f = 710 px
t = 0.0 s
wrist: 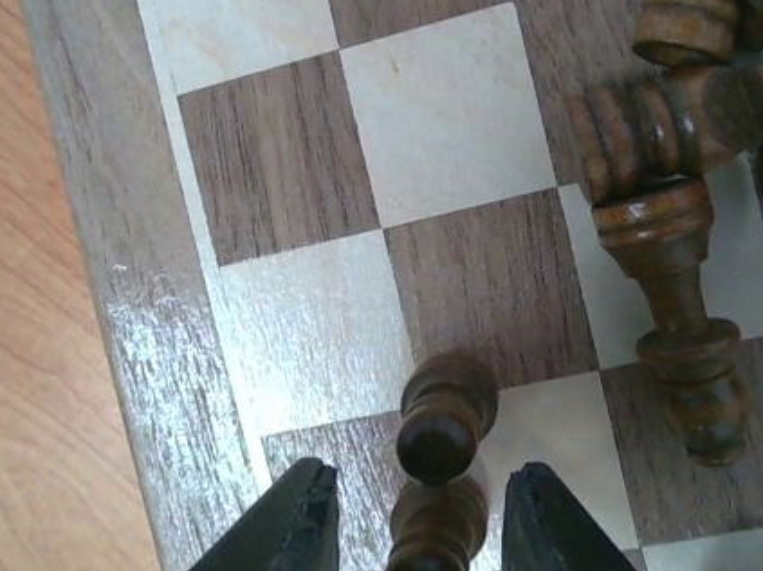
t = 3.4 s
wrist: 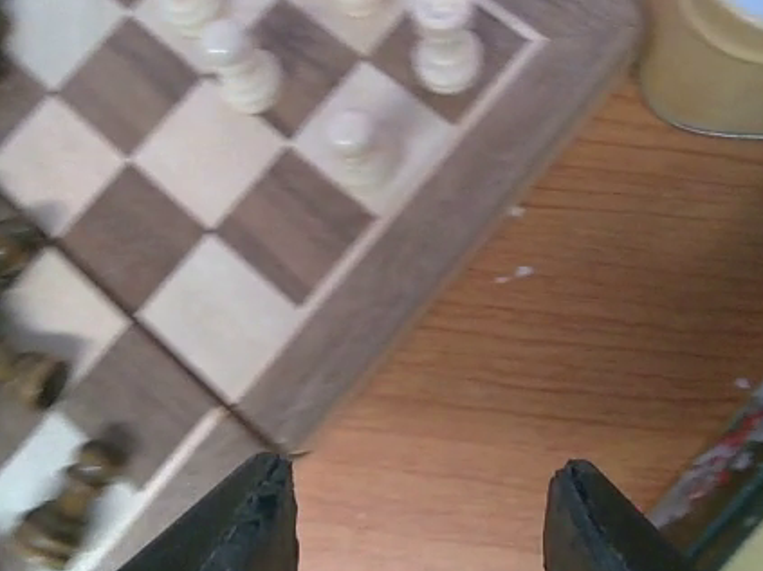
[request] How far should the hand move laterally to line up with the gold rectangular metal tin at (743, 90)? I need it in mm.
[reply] 75 mm right.
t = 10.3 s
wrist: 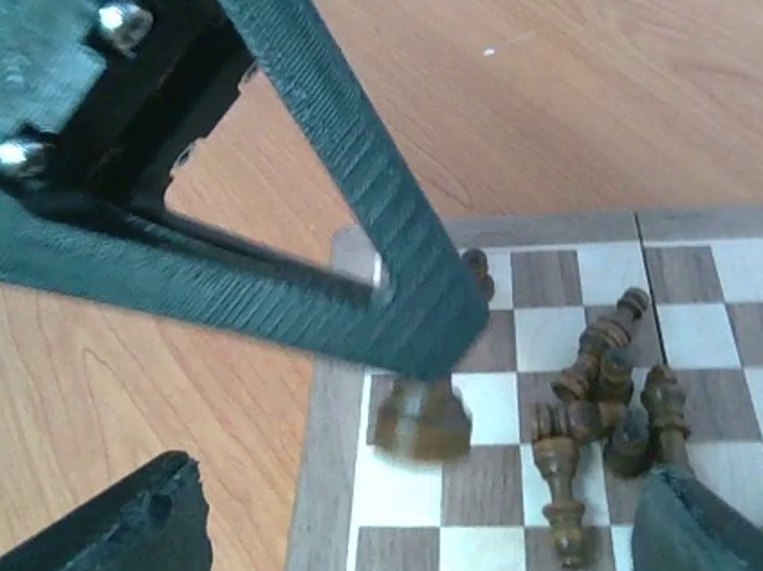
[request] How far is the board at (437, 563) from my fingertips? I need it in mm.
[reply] About 167 mm.
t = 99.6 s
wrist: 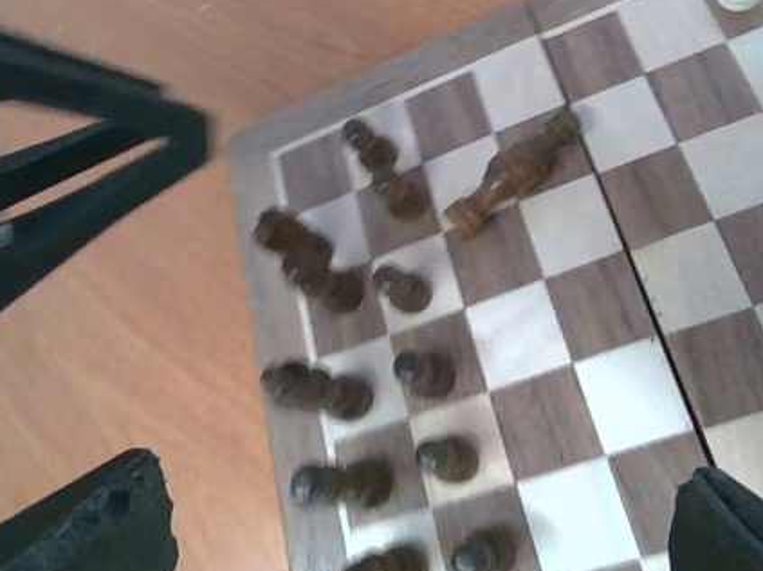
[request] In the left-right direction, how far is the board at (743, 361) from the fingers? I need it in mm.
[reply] 96 mm right.
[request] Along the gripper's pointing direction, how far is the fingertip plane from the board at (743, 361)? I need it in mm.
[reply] About 105 mm.
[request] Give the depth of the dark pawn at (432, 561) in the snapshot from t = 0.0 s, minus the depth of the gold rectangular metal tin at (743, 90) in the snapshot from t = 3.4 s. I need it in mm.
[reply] -81 mm.
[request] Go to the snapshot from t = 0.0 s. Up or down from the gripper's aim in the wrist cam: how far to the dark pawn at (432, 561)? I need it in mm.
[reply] 1 mm down.
